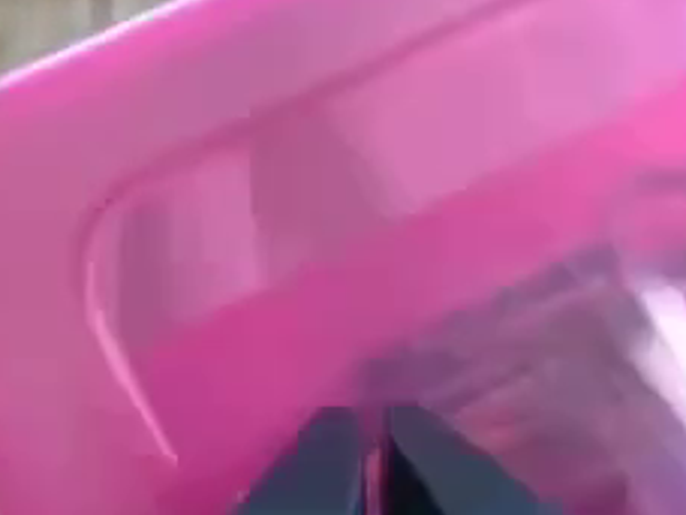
Looking at point column 519, row 495 and point column 40, row 37, the one further back is point column 40, row 37.
Looking at point column 506, row 486 and point column 1, row 149, the one further back is point column 1, row 149.
Looking at point column 248, row 37 and point column 19, row 28, the one further back is point column 19, row 28.
Point column 1, row 149 lies at a distance from point column 248, row 37 of about 3.1 cm.
